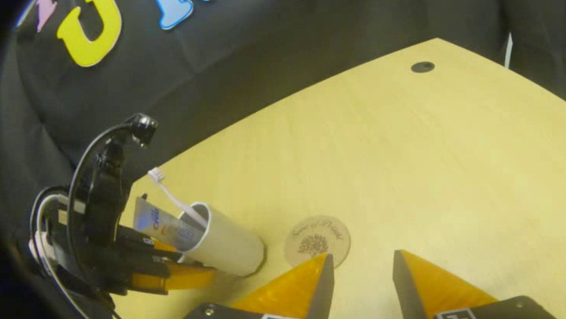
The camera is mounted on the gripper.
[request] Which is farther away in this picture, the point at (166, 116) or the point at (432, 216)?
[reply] the point at (166, 116)
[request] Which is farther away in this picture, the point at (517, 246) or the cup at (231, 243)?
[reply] the cup at (231, 243)
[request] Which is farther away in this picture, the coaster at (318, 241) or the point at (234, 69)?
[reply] the point at (234, 69)
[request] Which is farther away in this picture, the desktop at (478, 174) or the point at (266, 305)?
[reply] the desktop at (478, 174)
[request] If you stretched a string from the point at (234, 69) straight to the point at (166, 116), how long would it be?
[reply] 28.8cm
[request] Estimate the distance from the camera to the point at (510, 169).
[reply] 20.5cm
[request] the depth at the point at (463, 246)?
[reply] 19.0cm
